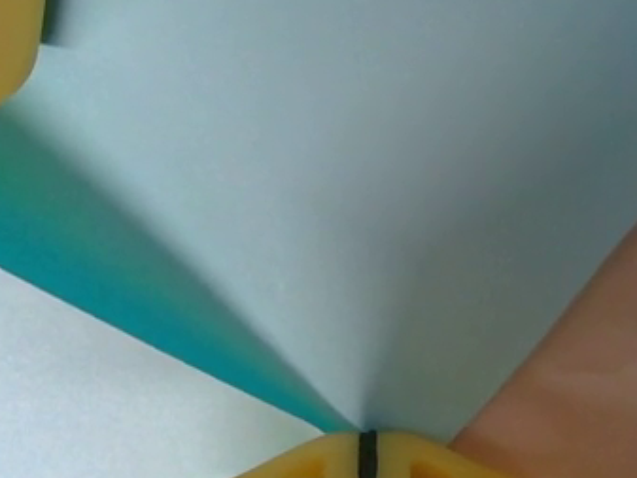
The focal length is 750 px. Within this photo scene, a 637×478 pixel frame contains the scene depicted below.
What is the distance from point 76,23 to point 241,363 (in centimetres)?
4.8

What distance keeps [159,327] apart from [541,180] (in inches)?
2.26

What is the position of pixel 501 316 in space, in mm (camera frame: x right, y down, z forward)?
(20, 8, 80)

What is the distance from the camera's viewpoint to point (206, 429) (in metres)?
0.109

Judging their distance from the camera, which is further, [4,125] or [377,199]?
[4,125]

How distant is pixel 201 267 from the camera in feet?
0.316

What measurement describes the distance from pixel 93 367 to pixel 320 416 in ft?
0.124

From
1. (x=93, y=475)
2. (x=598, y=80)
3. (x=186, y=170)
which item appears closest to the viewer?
(x=598, y=80)

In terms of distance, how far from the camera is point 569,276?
0.075m

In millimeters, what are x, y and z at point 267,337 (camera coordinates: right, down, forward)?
(-6, 12, 97)

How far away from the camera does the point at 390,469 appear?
0.267 feet

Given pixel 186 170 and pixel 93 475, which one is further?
pixel 93 475

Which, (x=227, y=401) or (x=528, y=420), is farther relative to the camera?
(x=227, y=401)

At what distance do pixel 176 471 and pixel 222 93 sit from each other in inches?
2.43

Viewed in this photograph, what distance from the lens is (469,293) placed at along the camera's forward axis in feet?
0.265

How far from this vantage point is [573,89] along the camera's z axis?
0.219ft

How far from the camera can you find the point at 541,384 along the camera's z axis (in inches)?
3.22

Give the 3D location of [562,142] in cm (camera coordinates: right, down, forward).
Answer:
(2.3, -0.9, 6.9)

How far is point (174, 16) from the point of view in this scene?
0.270ft

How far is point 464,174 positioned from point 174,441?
0.210 ft

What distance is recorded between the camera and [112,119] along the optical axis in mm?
93

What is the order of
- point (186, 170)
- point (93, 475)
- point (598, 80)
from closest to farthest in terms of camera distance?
1. point (598, 80)
2. point (186, 170)
3. point (93, 475)
